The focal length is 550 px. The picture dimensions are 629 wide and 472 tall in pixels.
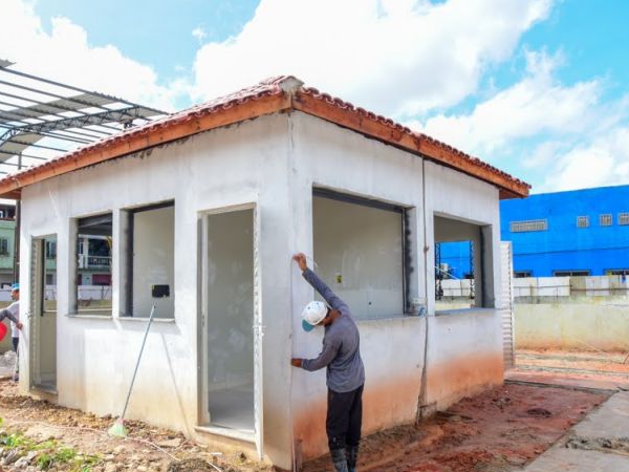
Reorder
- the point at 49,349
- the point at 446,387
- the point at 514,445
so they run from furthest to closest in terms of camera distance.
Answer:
the point at 49,349 > the point at 446,387 > the point at 514,445

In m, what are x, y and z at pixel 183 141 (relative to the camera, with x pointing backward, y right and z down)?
(-6.56, -1.58, -1.15)

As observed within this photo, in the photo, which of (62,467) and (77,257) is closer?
(62,467)

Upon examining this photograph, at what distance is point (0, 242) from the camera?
4021 cm

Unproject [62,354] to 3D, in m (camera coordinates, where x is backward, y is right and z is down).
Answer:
(-8.21, -3.89, 1.82)

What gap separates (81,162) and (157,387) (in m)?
3.41

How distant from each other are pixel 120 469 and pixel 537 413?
5988 millimetres

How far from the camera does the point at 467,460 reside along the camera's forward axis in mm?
5823

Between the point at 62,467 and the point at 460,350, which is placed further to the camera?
the point at 460,350

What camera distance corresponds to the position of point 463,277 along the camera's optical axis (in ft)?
125

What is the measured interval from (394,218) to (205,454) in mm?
4576

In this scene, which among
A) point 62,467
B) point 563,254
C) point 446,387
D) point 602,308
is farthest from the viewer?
point 563,254

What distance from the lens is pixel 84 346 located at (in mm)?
7770

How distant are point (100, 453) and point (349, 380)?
272 centimetres

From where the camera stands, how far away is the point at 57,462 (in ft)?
17.6

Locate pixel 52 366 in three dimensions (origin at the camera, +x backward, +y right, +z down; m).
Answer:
(-9.86, -4.86, 2.42)

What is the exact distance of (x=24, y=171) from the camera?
28.8ft

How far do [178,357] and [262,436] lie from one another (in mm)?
1544

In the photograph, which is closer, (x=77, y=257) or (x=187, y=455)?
(x=187, y=455)

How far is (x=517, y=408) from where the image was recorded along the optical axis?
8.58 meters

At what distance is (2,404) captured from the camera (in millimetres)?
8307

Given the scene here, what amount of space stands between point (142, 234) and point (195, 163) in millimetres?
2434

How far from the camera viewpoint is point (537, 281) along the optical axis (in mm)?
25961
